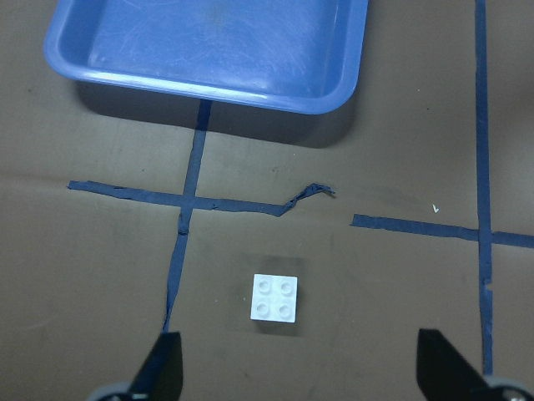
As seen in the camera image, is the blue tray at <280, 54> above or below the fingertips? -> above
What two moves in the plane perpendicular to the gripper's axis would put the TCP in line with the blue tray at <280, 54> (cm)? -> left by 0.2 centimeters, then up by 16.7 centimeters
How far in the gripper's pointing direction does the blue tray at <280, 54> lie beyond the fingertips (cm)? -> 21.1 centimeters
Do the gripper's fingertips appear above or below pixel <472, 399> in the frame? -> above
